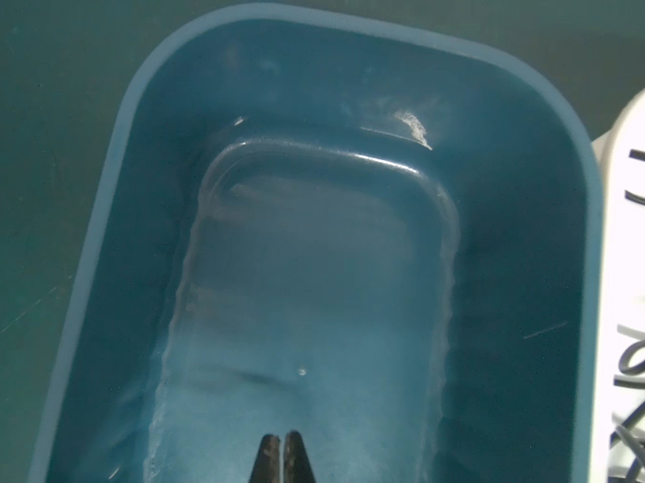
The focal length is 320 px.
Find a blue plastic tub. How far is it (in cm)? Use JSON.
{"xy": [337, 278], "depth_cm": 16.5}
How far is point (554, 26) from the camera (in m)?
0.186
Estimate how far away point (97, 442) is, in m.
0.117
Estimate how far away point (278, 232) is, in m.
0.167
